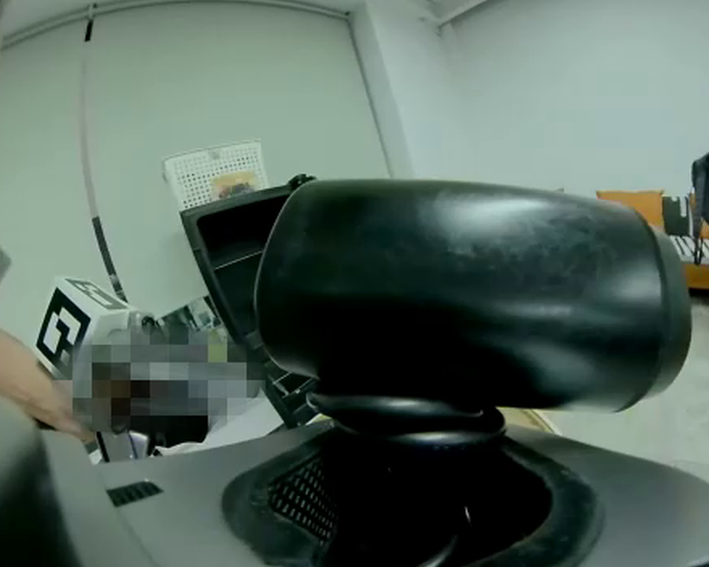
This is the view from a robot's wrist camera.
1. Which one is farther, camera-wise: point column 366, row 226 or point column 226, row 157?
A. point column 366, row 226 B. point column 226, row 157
B. point column 226, row 157
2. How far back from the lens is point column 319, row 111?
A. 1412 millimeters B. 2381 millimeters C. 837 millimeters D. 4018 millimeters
A. 1412 millimeters
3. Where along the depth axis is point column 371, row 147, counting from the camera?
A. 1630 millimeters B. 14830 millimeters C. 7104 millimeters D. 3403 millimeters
A. 1630 millimeters
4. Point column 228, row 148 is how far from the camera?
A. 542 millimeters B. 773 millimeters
B. 773 millimeters
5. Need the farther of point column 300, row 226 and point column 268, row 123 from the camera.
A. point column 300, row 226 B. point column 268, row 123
B. point column 268, row 123
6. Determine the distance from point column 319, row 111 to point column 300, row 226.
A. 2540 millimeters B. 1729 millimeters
B. 1729 millimeters
